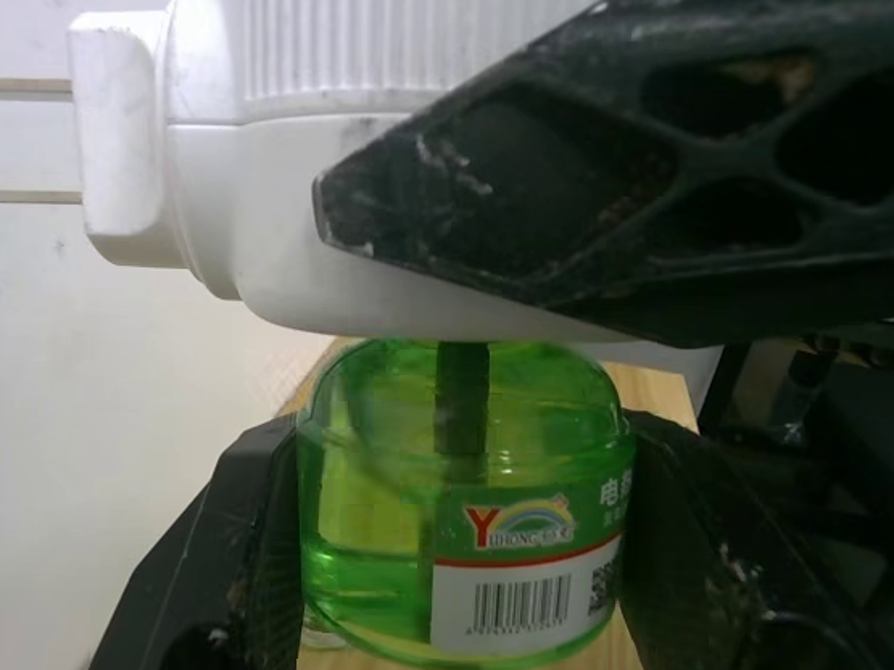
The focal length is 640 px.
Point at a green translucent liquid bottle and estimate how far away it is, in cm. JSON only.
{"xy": [429, 545], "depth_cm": 6.8}
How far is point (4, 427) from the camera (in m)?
0.206
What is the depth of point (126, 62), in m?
0.061
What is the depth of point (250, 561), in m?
0.062
